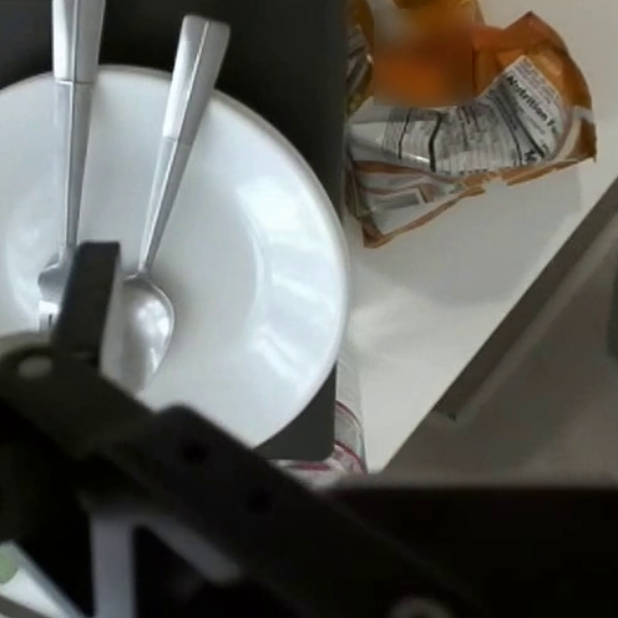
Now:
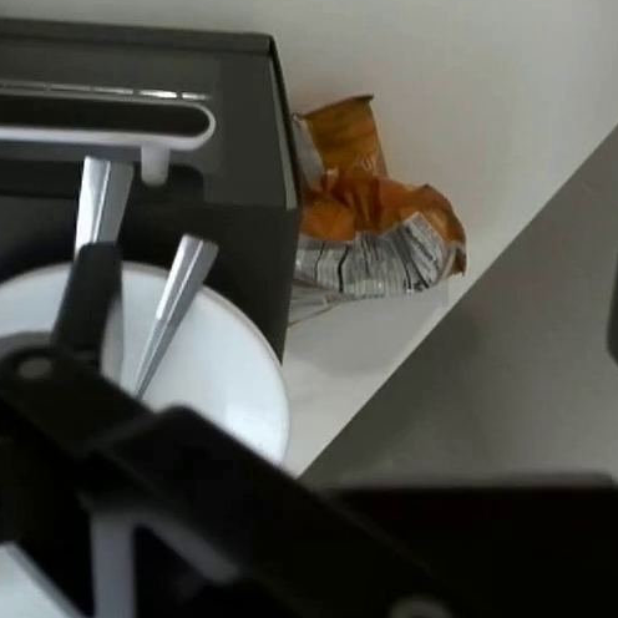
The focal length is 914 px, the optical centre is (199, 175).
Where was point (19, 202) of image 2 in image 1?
out of view
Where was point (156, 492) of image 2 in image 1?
on the gripper
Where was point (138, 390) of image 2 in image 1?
[150, 245]
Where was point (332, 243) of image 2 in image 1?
[419, 112]
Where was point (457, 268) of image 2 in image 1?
[585, 148]
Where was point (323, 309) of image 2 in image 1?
[423, 215]
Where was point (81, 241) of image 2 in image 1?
[62, 34]
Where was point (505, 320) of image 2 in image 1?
out of view
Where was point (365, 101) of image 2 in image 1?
out of view
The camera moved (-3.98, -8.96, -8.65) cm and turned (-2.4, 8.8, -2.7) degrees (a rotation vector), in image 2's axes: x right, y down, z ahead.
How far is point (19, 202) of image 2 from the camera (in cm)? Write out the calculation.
Match in image 1: out of view, so can't triangulate
Depth ≈ 39.6 cm
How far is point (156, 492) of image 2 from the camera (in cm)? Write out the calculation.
Match in image 1: it moves with the camera, so can't triangulate
Depth ≈ 8.6 cm
